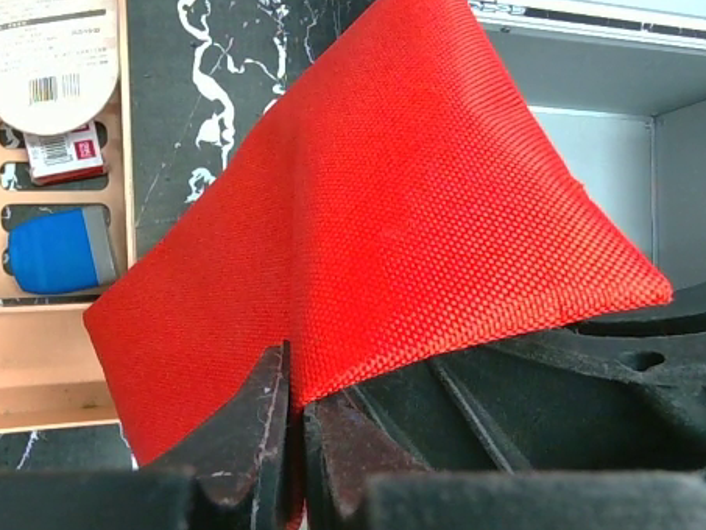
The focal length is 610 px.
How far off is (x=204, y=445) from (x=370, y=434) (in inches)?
0.97

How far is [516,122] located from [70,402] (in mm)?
293

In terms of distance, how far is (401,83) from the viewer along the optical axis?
0.15 meters

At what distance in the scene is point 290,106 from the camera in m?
0.19

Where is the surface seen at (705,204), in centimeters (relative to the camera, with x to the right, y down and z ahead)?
(23.8, -4.0, 43.3)

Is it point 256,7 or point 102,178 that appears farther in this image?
point 256,7

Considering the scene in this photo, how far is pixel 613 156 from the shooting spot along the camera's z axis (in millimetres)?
464

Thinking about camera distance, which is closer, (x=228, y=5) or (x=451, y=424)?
(x=451, y=424)

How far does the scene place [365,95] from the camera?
6.30 inches

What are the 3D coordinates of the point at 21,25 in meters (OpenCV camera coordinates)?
(-0.172, -0.124, 0.304)

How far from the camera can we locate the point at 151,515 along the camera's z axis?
0.105 feet

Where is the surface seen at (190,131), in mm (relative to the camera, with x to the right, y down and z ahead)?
(-98, -81, 366)

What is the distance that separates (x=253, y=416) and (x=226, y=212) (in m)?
0.11

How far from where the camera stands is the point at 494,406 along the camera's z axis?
14.7 cm

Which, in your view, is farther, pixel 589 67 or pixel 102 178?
pixel 589 67

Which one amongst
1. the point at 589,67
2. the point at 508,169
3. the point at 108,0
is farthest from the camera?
the point at 589,67

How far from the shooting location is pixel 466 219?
0.13 m

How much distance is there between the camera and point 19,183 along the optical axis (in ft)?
1.08

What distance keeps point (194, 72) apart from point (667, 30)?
0.26 metres

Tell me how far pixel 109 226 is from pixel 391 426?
252 millimetres

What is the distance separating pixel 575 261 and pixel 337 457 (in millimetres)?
60

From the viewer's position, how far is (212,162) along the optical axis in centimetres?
36.9

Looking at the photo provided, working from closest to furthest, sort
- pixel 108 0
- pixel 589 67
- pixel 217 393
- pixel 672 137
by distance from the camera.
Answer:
pixel 217 393 < pixel 108 0 < pixel 589 67 < pixel 672 137
